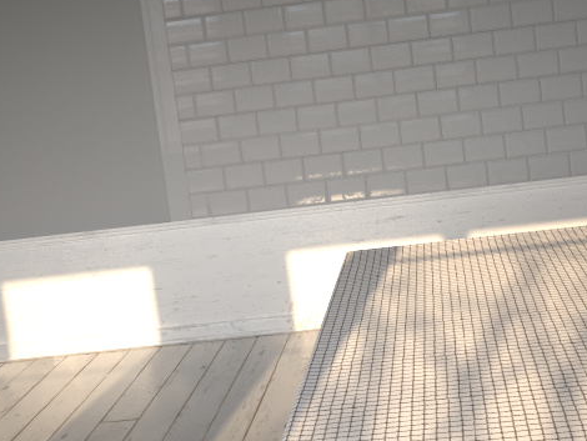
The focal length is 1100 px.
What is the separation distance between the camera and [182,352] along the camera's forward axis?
5.29 metres

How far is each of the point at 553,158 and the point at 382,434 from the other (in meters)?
3.60

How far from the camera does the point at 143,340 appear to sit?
550cm

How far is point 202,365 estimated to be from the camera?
198 inches

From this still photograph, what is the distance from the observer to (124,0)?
5.23 meters

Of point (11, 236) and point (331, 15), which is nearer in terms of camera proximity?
point (331, 15)

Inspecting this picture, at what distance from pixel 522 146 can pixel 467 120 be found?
0.93 feet

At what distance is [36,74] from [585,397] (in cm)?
411

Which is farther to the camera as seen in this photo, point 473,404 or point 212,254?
point 212,254

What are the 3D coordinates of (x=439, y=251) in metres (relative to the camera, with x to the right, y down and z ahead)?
(0.39, 0.08, 2.95)

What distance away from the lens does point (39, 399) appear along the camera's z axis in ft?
16.0

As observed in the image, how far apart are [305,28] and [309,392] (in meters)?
3.42

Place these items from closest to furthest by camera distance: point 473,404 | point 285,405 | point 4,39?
point 473,404, point 285,405, point 4,39

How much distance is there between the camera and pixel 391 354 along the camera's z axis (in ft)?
6.91

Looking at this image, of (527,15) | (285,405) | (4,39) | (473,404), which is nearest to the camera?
(473,404)

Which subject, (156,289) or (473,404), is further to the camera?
(156,289)

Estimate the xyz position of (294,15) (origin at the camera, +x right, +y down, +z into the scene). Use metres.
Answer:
(0.00, -0.96, 5.12)

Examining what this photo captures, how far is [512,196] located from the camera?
517 centimetres

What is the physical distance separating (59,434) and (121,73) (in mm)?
1779

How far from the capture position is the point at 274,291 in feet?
17.7

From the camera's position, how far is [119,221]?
543 cm

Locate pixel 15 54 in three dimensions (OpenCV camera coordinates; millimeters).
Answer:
(-1338, -802, 5343)

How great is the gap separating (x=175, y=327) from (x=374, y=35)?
1.72 metres
